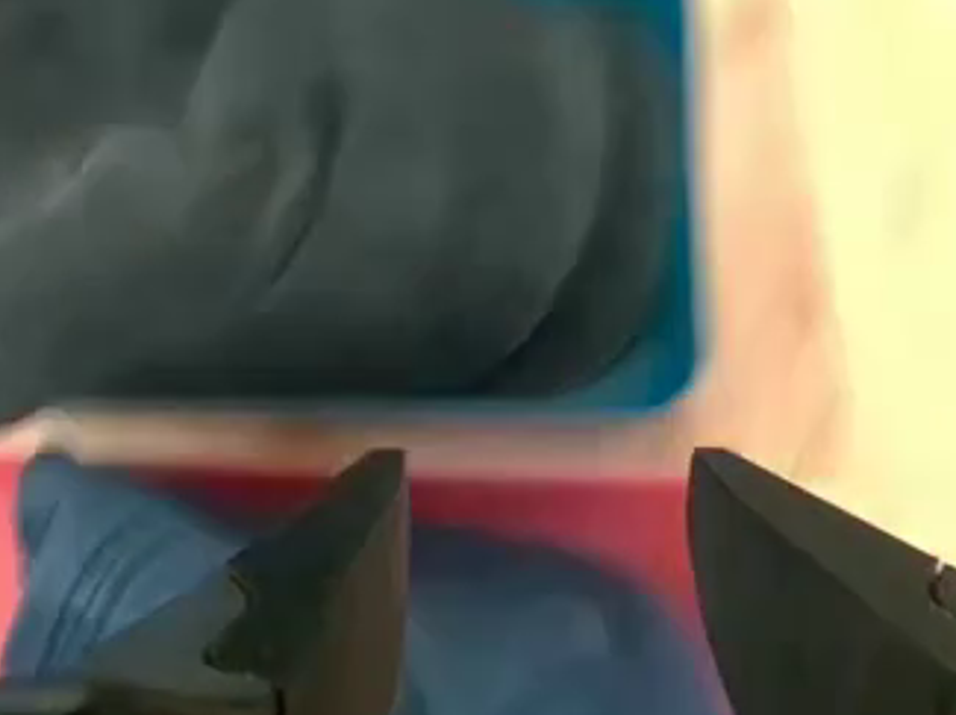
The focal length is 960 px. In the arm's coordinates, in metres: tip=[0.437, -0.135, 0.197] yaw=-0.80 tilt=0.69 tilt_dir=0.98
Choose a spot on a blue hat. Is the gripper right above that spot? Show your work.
Blue hat: pixel (519, 648)
Spot straight below the gripper: (609, 588)
Offset right in the picture ≈ -0.024 m
Offset up in the picture ≈ -0.016 m
Picture right, in the arm's axes = (cos(yaw), sin(yaw)) = (cos(-0.80), sin(-0.80)) = (0.697, -0.717)
Picture up, in the arm's axes = (-sin(yaw), cos(yaw)) = (0.717, 0.697)
Move = offset right * picture right + offset up * picture up = -0.024 * (0.697, -0.717) + (-0.016) * (0.717, 0.697) = (-0.028, 0.006) m
Goal = tip + move = (0.437, -0.135) + (-0.028, 0.006) = (0.409, -0.129) m
Distance to move = sqrt((-0.028)^2 + 0.006^2) = 0.029 m
Lined up (within 0.02 m)? 0.029 >= 0.02, so no
